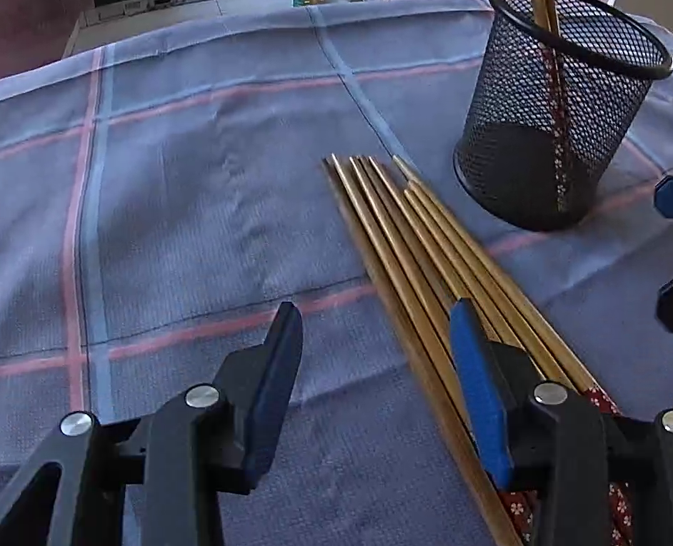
Between point (581, 2) and point (352, 523), which is further from where the shot was taken?

point (581, 2)

What's the camera's distance to point (218, 243) (millimeters)? A rough figure will do. Just the number.

189

What distance separates point (95, 225) from the camera (millimeters)? A rough figure will do. Just the number.

188

In the actual world, point (10, 119) is how far from point (95, 225) (millimeters)? A rough figure will do. Just the number.

140

Which one is deeper in the image, point (72, 51) or point (459, 51)?

point (72, 51)

camera to point (10, 119) distance pls
Answer in millimeters. A rough figure will do. Just the number.

227

